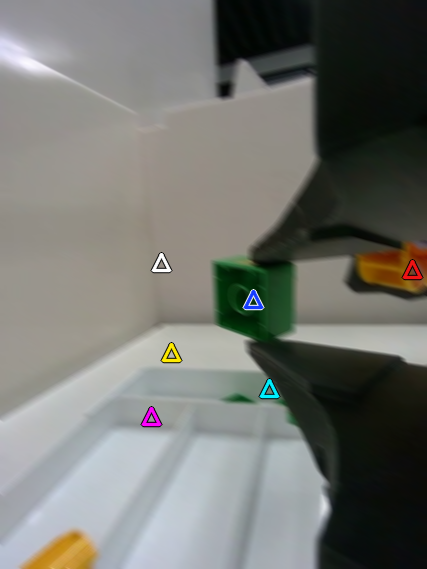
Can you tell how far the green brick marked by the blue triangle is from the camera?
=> It's 146 millimetres away.
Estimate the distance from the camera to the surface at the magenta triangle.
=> Looks like 400 millimetres.
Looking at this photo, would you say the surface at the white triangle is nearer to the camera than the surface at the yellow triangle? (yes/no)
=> No.
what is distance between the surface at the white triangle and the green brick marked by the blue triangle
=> Around 802 millimetres.
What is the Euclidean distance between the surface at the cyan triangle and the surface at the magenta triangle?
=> Roughly 150 millimetres in a straight line.
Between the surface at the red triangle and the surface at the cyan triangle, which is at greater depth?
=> The surface at the cyan triangle is deeper.
